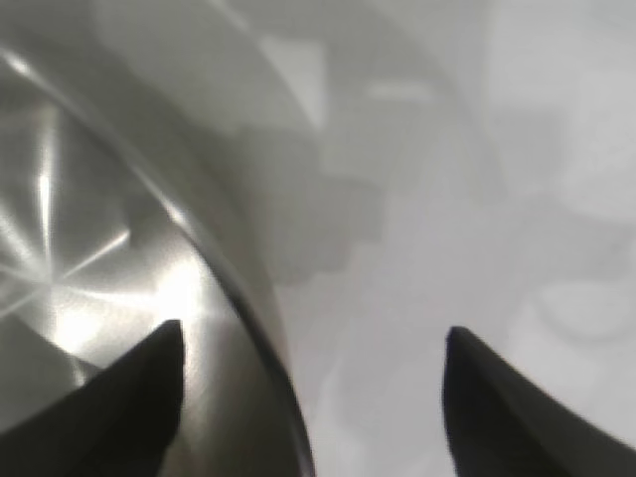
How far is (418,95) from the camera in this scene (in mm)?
195

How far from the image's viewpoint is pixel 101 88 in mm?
203

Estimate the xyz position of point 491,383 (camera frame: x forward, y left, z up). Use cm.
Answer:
(9.5, -3.1, -2.9)

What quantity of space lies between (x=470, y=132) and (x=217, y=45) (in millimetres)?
103

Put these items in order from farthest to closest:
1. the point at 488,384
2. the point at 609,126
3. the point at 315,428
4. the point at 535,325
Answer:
1. the point at 315,428
2. the point at 535,325
3. the point at 609,126
4. the point at 488,384

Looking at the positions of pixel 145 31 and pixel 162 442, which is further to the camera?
pixel 145 31

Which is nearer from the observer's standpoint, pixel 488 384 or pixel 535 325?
pixel 488 384

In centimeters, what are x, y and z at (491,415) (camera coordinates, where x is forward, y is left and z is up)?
(9.5, -3.1, -3.5)

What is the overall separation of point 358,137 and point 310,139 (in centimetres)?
1.9

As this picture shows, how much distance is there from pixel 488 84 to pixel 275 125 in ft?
0.270

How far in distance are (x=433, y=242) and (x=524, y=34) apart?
0.084m

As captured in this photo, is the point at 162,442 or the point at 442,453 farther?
the point at 442,453

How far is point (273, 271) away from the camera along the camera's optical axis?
0.223 metres

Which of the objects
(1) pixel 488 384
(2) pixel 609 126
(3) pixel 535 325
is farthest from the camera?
(3) pixel 535 325

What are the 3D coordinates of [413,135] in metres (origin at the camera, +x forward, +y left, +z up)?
(0.199, -0.036, 0.036)

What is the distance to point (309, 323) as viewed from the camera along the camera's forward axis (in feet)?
0.751

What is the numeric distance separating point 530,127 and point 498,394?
0.429 ft

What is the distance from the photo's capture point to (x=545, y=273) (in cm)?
20.9

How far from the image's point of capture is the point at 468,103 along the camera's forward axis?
19.3cm

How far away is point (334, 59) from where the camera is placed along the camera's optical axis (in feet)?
0.637

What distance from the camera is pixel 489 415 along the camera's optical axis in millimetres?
96

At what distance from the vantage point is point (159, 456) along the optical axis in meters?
0.106
